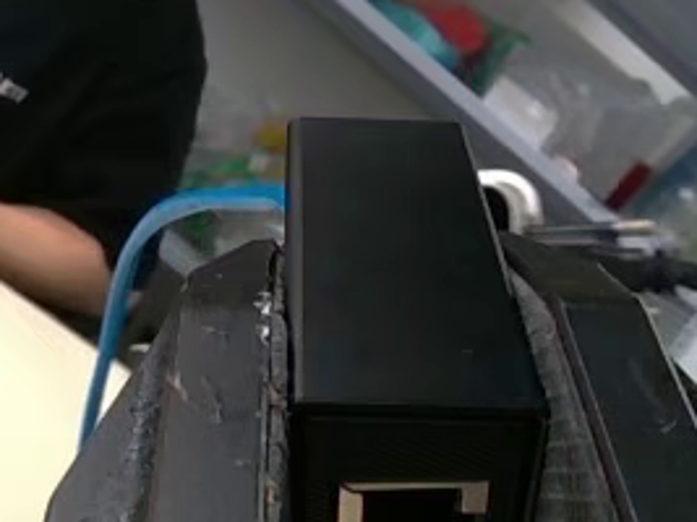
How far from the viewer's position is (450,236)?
8.6 cm

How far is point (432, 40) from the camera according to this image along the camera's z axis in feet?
5.354

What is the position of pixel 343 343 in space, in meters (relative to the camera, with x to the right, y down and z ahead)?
(0.000, 0.006, 0.074)

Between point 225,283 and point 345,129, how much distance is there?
0.94 inches

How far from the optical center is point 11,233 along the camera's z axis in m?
0.834

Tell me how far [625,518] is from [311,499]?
0.068 feet

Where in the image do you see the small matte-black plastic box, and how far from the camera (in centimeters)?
(405, 345), 7.5 centimeters

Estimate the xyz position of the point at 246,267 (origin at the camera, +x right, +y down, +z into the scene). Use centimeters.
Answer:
(-0.8, 0.1, 8.4)

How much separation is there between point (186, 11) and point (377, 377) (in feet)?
2.872

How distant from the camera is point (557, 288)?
0.081 metres

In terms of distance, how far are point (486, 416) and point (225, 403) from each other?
1.8 cm

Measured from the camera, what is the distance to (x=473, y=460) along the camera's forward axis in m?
0.072

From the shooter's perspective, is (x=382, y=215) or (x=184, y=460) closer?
(x=184, y=460)

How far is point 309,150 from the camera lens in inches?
3.72

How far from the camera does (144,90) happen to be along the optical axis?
882 millimetres

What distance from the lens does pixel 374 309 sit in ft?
0.254
